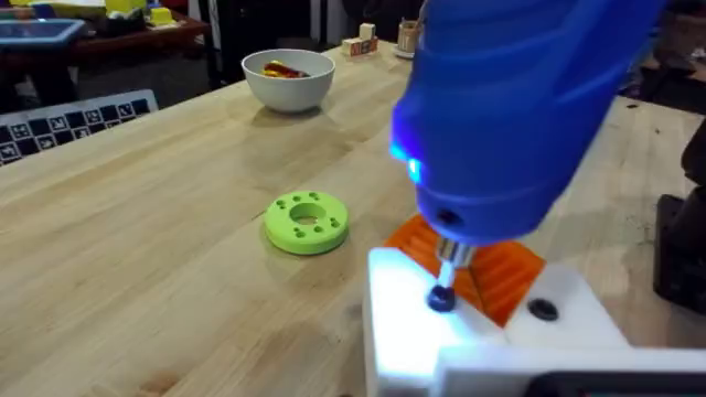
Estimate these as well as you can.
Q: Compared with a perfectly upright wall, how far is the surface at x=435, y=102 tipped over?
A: 14 deg
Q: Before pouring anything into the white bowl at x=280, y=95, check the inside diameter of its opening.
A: 142 millimeters
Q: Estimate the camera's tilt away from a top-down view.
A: 54 deg
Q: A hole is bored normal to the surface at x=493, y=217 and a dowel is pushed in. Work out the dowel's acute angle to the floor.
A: 11 deg
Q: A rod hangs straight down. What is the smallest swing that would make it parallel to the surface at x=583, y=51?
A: 4 deg
